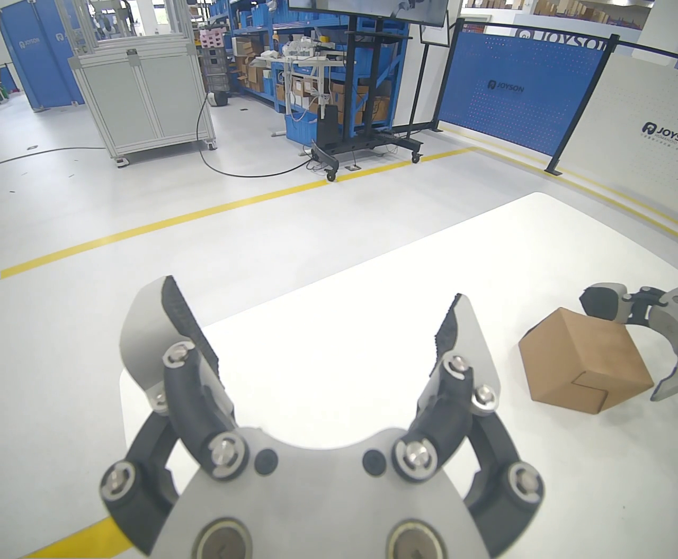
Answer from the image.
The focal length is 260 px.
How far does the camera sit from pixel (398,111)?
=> 290 centimeters.
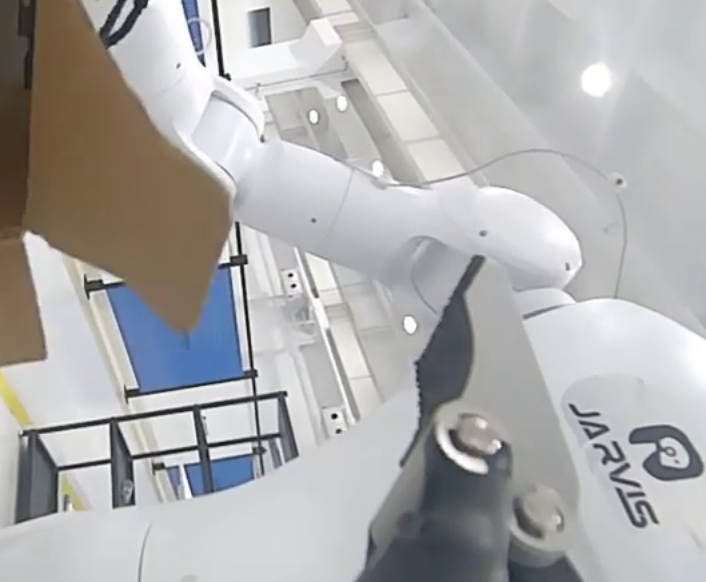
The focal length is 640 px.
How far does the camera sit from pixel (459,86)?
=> 570 centimeters.
